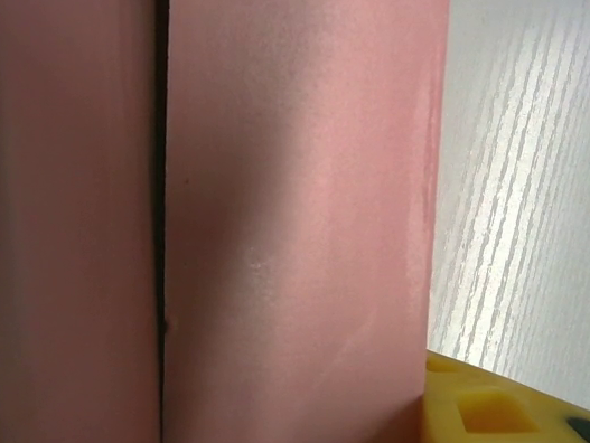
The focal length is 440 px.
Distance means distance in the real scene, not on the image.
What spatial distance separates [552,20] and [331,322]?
0.153 metres

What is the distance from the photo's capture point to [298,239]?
61mm

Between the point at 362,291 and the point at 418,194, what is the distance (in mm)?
16

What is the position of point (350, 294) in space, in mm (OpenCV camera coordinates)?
(8, 10, 63)

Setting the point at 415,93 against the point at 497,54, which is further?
the point at 497,54

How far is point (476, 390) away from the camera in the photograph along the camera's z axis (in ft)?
0.237

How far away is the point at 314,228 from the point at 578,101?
145 millimetres

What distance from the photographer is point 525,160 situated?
0.523 ft

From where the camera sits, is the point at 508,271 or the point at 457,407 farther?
the point at 508,271

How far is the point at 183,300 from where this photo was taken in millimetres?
59

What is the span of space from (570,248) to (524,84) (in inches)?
2.44

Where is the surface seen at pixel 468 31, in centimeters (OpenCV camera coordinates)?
(6.3, -6.9, 15.7)

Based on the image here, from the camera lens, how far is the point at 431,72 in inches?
2.41

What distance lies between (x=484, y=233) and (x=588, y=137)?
50 millimetres

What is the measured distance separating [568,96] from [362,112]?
13.5 cm

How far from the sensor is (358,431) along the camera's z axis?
6.6cm

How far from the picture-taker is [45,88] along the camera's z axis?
47mm

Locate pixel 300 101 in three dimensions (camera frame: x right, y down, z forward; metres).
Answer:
(0.001, -0.016, 0.058)

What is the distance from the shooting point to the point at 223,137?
57mm

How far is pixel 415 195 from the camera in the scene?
63mm

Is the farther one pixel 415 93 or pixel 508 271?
pixel 508 271
